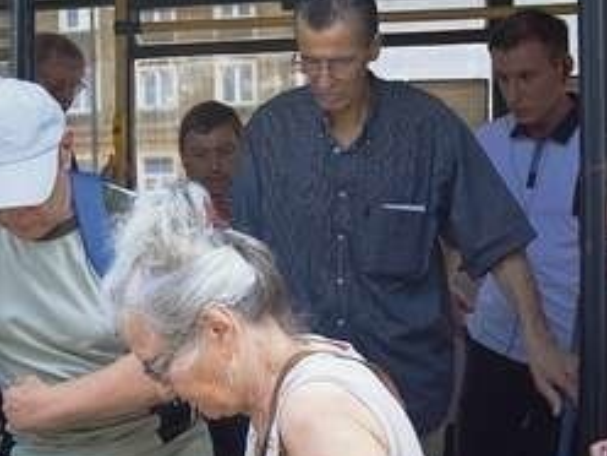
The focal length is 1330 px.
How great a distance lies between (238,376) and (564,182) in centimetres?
202

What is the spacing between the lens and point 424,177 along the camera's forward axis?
283 cm

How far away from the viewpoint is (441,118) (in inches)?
113

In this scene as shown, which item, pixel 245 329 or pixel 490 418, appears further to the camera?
pixel 490 418

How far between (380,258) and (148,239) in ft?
3.41

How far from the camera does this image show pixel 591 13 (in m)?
2.05

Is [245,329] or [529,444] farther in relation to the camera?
[529,444]

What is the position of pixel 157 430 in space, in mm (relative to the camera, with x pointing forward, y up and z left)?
(2555, -391, 282)

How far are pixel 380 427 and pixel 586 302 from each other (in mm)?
553

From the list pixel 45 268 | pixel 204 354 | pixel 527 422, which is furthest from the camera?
pixel 527 422

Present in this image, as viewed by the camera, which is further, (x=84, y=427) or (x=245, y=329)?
(x=84, y=427)

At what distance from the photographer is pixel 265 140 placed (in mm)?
2967

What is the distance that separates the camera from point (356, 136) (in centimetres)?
289

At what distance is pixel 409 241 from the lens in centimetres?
282

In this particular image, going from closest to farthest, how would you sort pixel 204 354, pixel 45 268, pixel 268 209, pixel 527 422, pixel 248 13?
pixel 204 354, pixel 45 268, pixel 268 209, pixel 527 422, pixel 248 13

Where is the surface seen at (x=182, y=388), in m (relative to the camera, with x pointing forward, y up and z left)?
(1.78, -0.22, 0.16)

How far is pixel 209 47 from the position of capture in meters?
4.85

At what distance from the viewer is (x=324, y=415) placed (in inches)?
64.4

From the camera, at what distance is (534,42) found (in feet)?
11.8

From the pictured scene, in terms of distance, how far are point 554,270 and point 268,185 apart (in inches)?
38.3

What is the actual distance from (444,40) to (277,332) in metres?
3.05

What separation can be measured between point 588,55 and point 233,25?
2915mm

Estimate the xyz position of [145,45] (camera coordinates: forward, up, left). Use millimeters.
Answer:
(4850, 665, 577)
